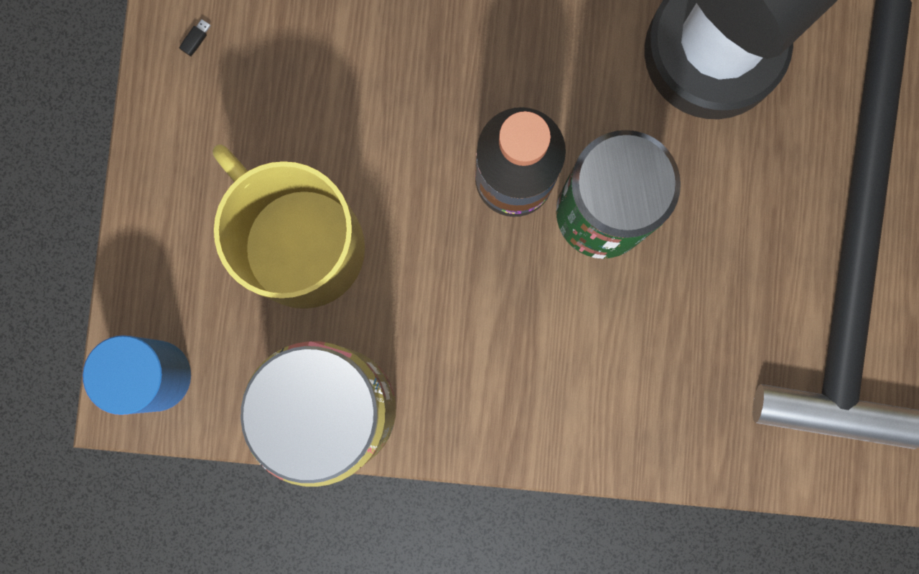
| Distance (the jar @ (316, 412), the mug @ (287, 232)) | 19 centimeters. |
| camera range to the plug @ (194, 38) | 81 centimeters. |
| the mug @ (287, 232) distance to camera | 80 centimeters. |
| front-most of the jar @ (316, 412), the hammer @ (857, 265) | The jar. |
